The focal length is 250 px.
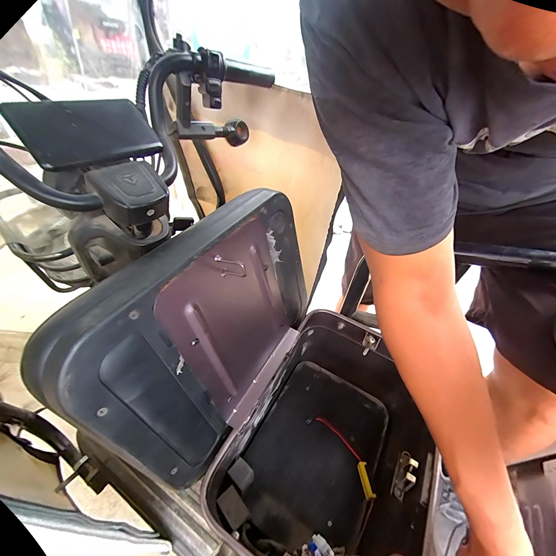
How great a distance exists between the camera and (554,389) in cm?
30.2

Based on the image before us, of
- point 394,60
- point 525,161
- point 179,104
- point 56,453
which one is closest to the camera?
point 394,60

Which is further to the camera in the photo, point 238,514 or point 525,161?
point 238,514

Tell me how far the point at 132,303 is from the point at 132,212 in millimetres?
145

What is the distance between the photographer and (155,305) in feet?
0.878

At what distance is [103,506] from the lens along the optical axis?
0.657m

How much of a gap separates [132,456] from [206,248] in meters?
0.242

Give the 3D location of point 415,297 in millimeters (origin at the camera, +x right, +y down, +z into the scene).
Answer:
(147, 20, 270)

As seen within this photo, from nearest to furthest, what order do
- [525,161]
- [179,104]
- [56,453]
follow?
[525,161]
[179,104]
[56,453]

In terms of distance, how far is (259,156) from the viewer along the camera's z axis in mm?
635

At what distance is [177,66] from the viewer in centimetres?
36.8

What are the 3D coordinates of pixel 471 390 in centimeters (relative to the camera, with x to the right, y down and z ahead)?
(19.8, 11.5, 26.0)

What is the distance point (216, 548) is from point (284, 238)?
62.3 centimetres

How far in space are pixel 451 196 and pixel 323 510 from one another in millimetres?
612

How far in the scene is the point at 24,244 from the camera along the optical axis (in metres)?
0.441

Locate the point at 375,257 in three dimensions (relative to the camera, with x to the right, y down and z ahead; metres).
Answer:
(0.104, -0.022, 0.271)

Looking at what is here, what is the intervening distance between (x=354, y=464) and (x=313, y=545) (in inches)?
9.15

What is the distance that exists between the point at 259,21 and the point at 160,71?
14.29 inches

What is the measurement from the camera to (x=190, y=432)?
342mm

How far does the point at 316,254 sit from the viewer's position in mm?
641

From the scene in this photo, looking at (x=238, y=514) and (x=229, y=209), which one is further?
(x=238, y=514)

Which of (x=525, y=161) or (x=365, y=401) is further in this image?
(x=365, y=401)

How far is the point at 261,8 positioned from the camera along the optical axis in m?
0.547
